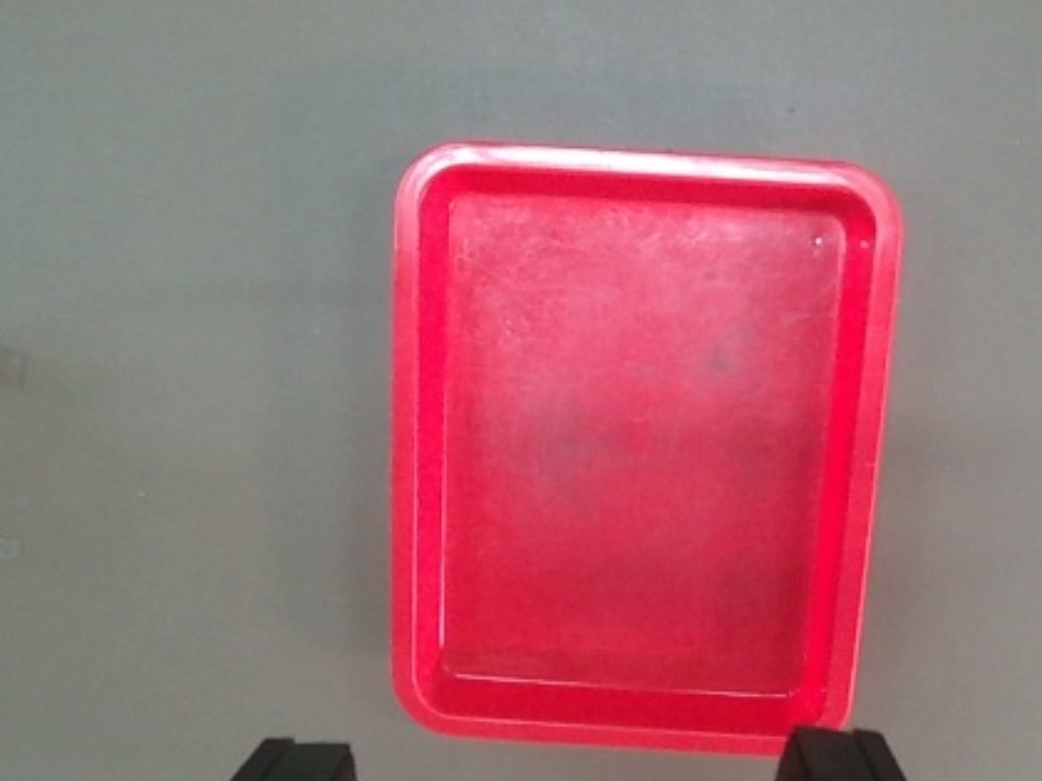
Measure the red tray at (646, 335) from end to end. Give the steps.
Real size ≈ 33.1 cm
Opposite edges: (619, 743), (652, 153)
Apparent size = √((652 − 619)² + (743 − 153)²) = 591 px
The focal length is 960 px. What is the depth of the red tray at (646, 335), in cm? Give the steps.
Depth = focal length × real size ÷ apparent size = 960 × 33.1 ÷ 591 = 53.8 cm
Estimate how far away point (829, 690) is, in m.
0.556
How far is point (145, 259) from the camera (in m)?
0.538
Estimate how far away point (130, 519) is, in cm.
56.9
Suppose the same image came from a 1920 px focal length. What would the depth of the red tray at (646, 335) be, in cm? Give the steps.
Depth = focal length × real size ÷ apparent size = 1920 × 33.1 ÷ 591 = 107.5 cm
